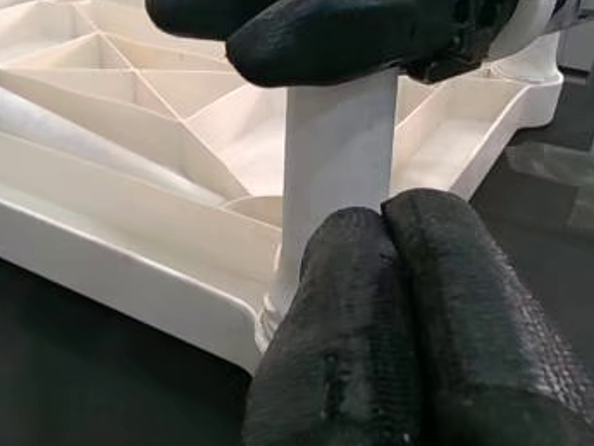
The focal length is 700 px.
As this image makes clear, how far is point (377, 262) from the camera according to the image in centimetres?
7.6

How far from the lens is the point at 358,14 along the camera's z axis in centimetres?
15.6

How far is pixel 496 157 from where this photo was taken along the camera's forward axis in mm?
431

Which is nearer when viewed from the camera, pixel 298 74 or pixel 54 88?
pixel 298 74

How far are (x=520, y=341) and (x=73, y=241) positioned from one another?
252mm

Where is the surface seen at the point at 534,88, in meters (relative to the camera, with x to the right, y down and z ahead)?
(0.162, -0.091, 0.465)

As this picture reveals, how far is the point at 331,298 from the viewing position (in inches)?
2.80

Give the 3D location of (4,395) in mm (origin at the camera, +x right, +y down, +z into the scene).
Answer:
(-108, 63, 274)

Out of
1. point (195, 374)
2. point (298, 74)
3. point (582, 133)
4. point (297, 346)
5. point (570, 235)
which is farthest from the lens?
point (582, 133)

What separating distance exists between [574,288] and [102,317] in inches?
8.73

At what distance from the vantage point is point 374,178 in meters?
0.21

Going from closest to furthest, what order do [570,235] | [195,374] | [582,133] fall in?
[195,374] → [570,235] → [582,133]

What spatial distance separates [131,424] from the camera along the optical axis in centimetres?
26.3

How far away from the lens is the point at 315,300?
72 millimetres

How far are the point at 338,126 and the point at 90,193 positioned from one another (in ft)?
0.51

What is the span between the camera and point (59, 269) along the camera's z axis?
30.4 centimetres

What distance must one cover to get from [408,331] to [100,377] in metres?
0.23

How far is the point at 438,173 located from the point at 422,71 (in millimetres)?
214

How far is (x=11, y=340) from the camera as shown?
29.9 centimetres

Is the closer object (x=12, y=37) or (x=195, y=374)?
(x=195, y=374)

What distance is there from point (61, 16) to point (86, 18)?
0.068ft

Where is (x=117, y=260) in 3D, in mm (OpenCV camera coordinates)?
(-69, 14, 279)

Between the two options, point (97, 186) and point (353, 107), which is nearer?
point (353, 107)
